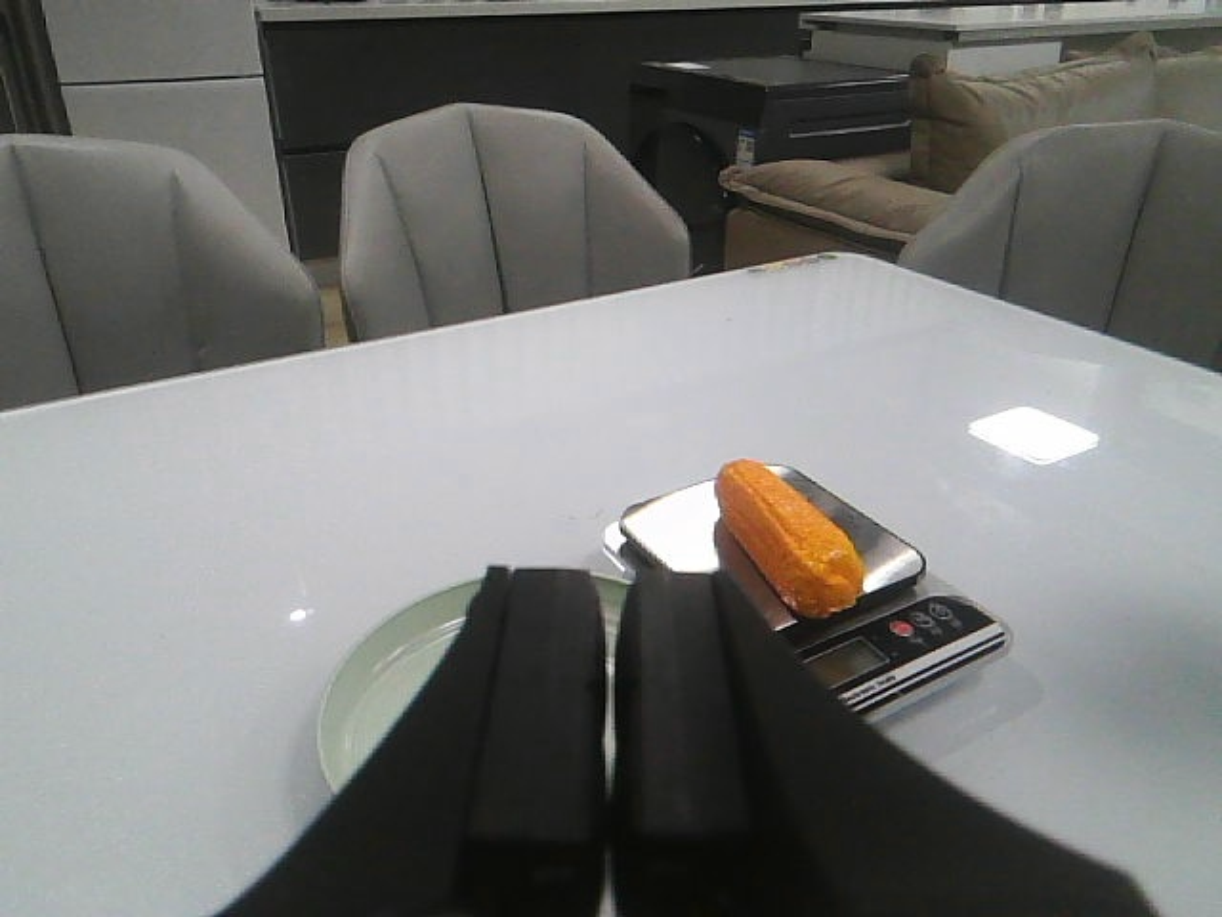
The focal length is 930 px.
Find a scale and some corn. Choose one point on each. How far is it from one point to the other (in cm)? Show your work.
Scale: at (909, 635), depth ~ 49.6 cm
Corn: at (799, 549), depth ~ 47.4 cm
Offset in the image plane ~ 7.9 cm
Depth offset = 49.6 - 47.4 = 2.2 cm
Distance = sqrt(offset in the image plane**2 + depth offset**2) = sqrt(7.9**2 + 2.2**2) = 8.2 cm
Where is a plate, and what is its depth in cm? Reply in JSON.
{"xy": [388, 667], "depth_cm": 48.1}
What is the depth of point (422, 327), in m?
1.23
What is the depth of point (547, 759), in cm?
8.0
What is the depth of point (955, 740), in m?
0.46
